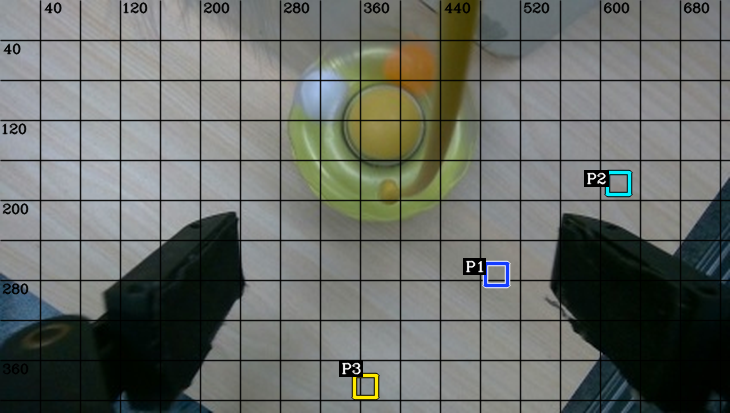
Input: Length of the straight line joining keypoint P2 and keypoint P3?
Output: 7.9 inches.
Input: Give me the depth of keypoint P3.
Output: 8.9 inches.
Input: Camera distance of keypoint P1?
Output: 9.0 inches.
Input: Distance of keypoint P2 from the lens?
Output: 9.1 inches.
